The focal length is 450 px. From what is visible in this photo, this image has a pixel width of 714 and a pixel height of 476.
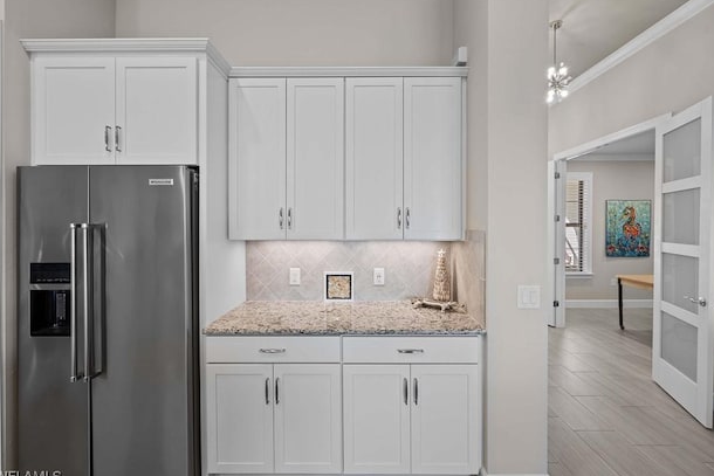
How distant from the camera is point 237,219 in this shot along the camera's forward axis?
9.34 ft

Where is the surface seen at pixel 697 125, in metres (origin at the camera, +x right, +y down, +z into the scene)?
(2.62, -0.86, 3.47)

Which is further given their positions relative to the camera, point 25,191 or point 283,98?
point 283,98

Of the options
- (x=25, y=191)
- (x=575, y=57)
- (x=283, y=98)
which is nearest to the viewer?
(x=25, y=191)

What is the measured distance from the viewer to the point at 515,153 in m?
2.39

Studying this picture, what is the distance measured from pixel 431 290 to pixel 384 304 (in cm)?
37

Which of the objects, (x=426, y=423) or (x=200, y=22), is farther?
(x=200, y=22)

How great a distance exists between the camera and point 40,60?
2449mm

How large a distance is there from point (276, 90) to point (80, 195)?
128cm

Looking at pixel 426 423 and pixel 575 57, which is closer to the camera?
pixel 426 423

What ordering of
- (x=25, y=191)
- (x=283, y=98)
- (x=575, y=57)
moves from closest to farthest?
(x=25, y=191), (x=283, y=98), (x=575, y=57)

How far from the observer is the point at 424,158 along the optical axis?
9.37 feet

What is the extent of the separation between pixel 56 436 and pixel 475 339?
2253mm

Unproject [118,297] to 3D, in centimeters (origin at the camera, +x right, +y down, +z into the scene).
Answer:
(-123, 31, 231)

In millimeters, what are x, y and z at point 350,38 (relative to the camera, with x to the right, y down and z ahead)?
(-46, -1453, 3271)

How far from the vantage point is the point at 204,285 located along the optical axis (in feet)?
8.11

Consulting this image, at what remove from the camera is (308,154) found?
286cm

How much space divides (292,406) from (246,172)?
144cm

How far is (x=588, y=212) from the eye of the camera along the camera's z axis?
325 inches

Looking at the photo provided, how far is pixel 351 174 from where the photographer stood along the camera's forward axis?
286 centimetres

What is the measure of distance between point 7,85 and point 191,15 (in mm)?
1401

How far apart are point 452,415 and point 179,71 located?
7.88 feet

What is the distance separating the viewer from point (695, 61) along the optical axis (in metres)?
3.81
